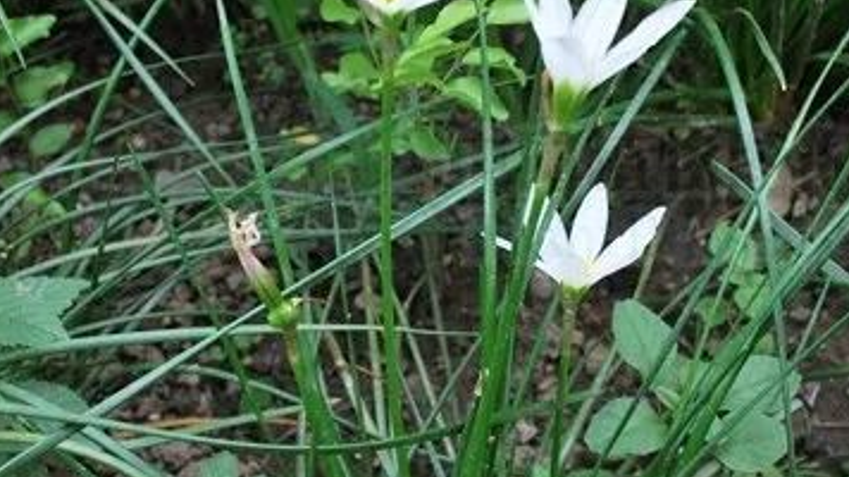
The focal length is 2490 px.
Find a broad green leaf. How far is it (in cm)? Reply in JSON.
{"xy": [13, 311], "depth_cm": 78.5}
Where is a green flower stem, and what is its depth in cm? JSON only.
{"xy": [394, 306], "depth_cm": 65.9}
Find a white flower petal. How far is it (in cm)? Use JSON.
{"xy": [642, 39], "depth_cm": 61.5}
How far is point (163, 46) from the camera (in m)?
1.004
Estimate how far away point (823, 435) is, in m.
0.859
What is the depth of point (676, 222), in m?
0.924
